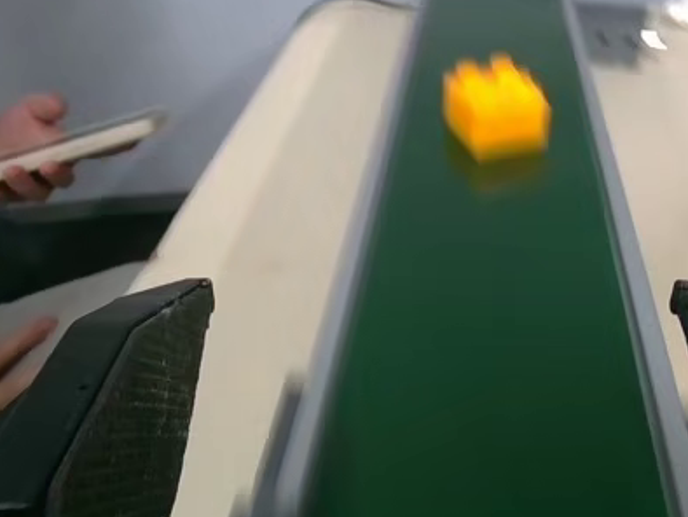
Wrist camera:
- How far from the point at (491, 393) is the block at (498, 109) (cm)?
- 12.2 centimeters
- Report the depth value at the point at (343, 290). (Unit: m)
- 0.192 meters
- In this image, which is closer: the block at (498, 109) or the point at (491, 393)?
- The point at (491, 393)
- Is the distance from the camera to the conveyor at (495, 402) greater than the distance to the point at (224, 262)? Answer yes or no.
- No
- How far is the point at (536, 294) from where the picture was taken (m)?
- 0.186 meters
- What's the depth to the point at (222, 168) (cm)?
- 39.7 centimeters
